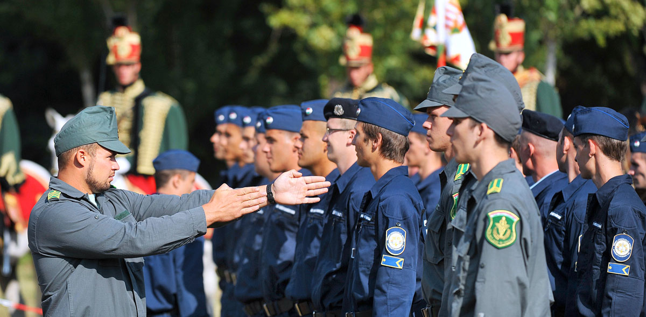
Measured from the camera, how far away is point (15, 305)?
737 inches

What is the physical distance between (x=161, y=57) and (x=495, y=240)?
31.7m

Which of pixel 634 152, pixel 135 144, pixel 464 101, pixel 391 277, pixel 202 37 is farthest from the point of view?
pixel 202 37

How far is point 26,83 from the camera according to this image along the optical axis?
40.2m

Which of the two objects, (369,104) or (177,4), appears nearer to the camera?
(369,104)

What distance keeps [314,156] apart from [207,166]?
27926 millimetres

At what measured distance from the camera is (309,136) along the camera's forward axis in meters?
12.0

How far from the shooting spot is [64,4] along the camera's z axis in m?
36.2

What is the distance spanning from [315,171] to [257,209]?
298 cm

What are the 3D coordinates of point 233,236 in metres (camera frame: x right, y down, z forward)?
(-0.82, 0.72, 15.09)

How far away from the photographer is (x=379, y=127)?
9820mm

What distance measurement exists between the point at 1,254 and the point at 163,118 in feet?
8.55

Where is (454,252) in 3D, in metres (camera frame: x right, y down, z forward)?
(0.57, 0.41, 7.09)

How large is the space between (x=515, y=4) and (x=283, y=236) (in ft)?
47.7

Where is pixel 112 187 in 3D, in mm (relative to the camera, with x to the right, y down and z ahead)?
(-1220, 165, 9453)

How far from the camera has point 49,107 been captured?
40.6 meters

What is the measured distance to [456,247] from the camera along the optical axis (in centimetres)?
713

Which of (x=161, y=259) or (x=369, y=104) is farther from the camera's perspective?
(x=161, y=259)

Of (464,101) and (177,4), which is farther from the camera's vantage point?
(177,4)

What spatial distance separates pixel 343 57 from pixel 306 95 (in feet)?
59.7

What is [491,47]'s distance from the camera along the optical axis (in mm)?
17406

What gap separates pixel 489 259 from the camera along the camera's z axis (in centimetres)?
648

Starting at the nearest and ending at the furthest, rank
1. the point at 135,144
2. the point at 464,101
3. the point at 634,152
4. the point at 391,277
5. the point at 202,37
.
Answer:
the point at 464,101
the point at 391,277
the point at 634,152
the point at 135,144
the point at 202,37
